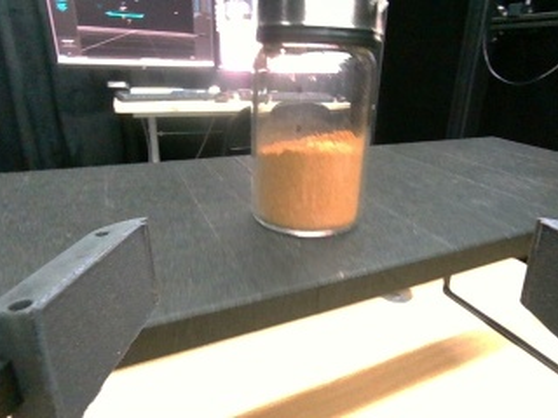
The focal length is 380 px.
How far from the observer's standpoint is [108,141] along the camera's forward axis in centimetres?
208.1

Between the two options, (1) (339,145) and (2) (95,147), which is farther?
(2) (95,147)

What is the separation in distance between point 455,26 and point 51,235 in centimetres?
143.6

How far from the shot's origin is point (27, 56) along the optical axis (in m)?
1.87

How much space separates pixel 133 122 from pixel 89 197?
196.2 cm

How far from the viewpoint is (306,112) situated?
0.19 metres

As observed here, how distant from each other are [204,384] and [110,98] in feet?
6.51

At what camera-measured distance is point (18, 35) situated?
184.1cm

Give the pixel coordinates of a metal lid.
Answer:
(321, 16)

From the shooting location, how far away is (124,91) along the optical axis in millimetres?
1882

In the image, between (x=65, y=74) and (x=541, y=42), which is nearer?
(x=541, y=42)

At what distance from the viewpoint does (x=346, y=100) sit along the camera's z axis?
19.0 cm

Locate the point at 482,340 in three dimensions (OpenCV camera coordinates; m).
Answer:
(0.236, 0.153, 0.425)

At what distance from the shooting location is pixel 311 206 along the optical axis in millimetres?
203

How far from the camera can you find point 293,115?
19.3 cm

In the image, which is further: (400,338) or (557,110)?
(557,110)

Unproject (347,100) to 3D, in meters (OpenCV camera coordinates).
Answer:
(0.035, -0.055, 0.190)

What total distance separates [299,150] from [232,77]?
6.978 feet
